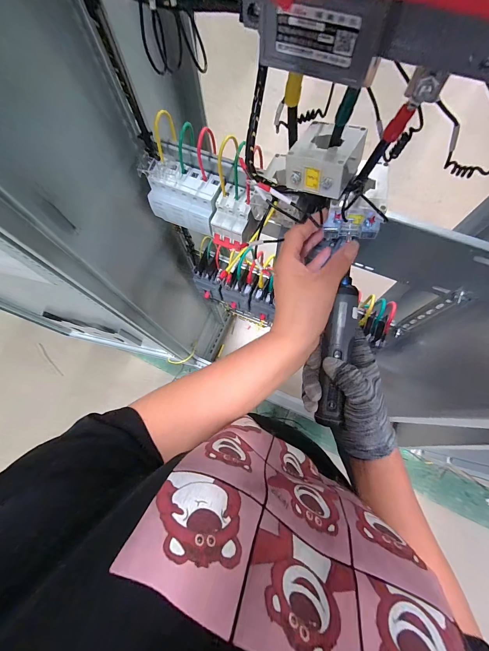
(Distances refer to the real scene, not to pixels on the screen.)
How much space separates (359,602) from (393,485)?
155 millimetres

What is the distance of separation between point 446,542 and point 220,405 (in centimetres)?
230.2

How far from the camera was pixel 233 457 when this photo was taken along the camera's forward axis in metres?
0.218

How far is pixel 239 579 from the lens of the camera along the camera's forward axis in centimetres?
14.9

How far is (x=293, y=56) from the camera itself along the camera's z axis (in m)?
0.190

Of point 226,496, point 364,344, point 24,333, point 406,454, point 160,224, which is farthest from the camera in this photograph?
point 24,333

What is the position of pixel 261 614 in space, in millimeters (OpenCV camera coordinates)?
(9, 143, 140)

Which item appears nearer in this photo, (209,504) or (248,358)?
(209,504)

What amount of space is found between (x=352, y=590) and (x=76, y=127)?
571 mm

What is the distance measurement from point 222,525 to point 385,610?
10.7 centimetres

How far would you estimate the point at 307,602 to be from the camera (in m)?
0.156

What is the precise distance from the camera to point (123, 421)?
28.0cm

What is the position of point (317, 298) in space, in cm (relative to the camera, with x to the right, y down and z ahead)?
(7.3, -2.7, 28.2)

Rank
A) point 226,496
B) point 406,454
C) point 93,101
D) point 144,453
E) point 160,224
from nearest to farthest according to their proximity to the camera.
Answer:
point 226,496
point 144,453
point 93,101
point 160,224
point 406,454

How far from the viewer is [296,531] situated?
188mm

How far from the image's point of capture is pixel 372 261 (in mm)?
764

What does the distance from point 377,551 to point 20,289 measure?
101.9cm

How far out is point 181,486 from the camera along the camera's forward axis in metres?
0.176

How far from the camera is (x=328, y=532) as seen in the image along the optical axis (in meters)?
0.200

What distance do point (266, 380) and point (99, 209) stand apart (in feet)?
1.312

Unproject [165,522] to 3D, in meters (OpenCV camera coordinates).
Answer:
(-0.042, 0.107, 0.152)

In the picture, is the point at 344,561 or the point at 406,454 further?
the point at 406,454

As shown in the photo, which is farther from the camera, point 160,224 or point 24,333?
point 24,333
